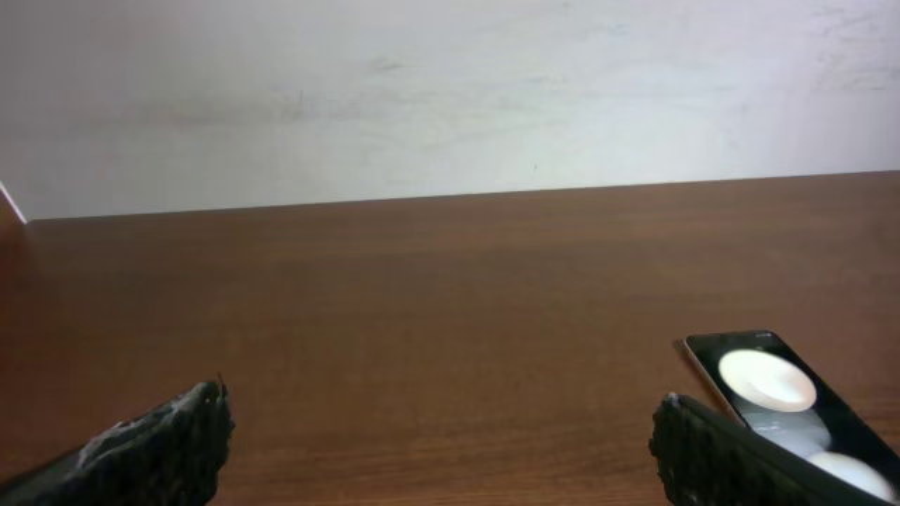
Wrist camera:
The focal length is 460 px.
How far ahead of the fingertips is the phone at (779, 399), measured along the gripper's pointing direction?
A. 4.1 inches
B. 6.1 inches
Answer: B. 6.1 inches
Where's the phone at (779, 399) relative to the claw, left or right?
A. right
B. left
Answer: A. right
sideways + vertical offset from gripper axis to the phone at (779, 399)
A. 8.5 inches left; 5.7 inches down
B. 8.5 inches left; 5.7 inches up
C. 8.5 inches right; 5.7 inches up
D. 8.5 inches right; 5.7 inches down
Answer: D. 8.5 inches right; 5.7 inches down
